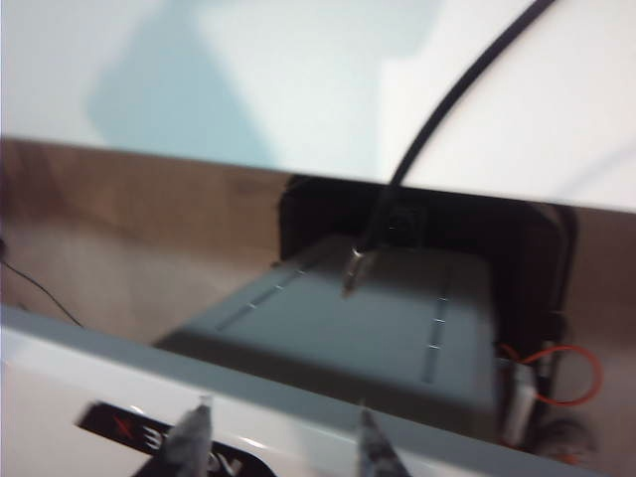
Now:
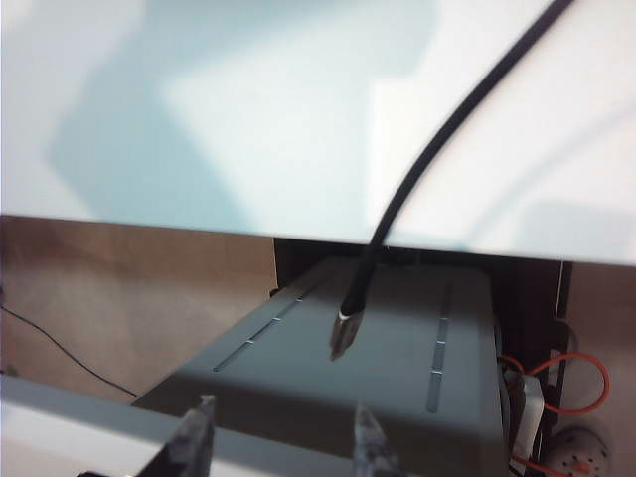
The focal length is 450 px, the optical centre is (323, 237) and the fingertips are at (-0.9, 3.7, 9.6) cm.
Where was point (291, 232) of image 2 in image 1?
[313, 168]
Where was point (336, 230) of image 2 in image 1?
[354, 170]
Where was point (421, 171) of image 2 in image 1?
[438, 121]
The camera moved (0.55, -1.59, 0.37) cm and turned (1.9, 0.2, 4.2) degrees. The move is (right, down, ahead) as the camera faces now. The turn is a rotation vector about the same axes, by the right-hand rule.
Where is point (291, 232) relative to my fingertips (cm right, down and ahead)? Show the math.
Match in image 1: (313, 168)
Lens distortion: small
With the camera's turn undone = (313, 168) rotated by (-1.9, -0.2, -4.2) degrees = (307, 184)
Shift in y = 184 − 232 = -48 px
Pixels from centre = 184 − 237 = -53 px
Depth = (focal length × move down − pixels from centre × move ahead) ÷ shift = (450 × (-1.59) − (-53) × 0.37) ÷ (-48) = (-715.5 − (-19.61)) ÷ (-48) = -695.89 ÷ (-48) = 14.5 cm
Right of the camera = (x − centre x) × depth ÷ focal length = (291 − 323) × 14.5 ÷ 450 = -1.0 cm
Down from the camera = (y − centre y) × depth ÷ focal length = (232 − 237) × 14.5 ÷ 450 = -0.2 cm
From the fingertips = (right, down, depth) − fingertips = (-1.0, -0.2, 14.5) − (-0.9, 3.7, 9.6) = (-0.1, -3.9, 4.9) cm
Would closing now pinch that exact spot? no
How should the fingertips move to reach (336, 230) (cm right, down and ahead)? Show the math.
Match in image 1: (354, 170)
Lens distortion: small
With the camera's turn undone = (354, 170) rotated by (-1.9, -0.2, -4.2) degrees = (348, 183)
Shift in y = 183 − 230 = -47 px
Pixels from centre = 183 − 237 = -54 px
Depth = (focal length × move down − pixels from centre × move ahead) ÷ shift = (450 × (-1.59) − (-54) × 0.37) ÷ (-47) = (-715.5 − (-19.98)) ÷ (-47) = -695.52 ÷ (-47) = 14.8 cm
Right of the camera = (x − centre x) × depth ÷ focal length = (336 − 323) × 14.8 ÷ 450 = 0.4 cm
Down from the camera = (y − centre y) × depth ÷ focal length = (230 − 237) × 14.8 ÷ 450 = -0.2 cm
From the fingertips = (right, down, depth) − fingertips = (0.4, -0.2, 14.8) − (-0.9, 3.7, 9.6) = (1.3, -3.9, 5.2) cm
Would closing now pinch that exact spot? no
